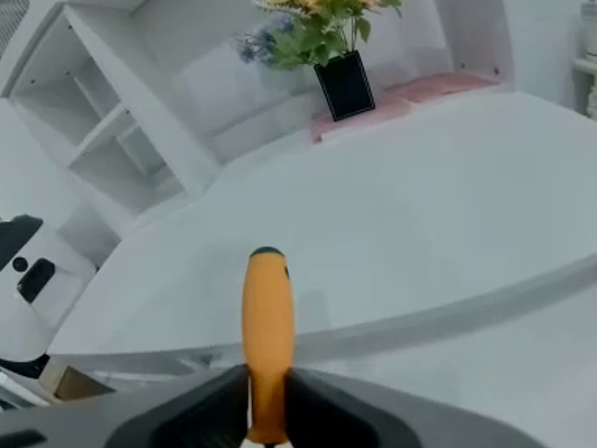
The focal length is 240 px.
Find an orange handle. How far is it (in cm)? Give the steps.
Position in the image: (269, 306)
Edge pixels: (244, 345), (293, 345)
Size in the image = 293 - 244 = 49 px
Actual size ≈ 2.5 cm
Depth = focal length × actual size / size in the image = 240 × 2.5 / 49 = 12.2 cm
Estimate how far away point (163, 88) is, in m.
0.48
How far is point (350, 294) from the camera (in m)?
0.17
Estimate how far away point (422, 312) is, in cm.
14.0
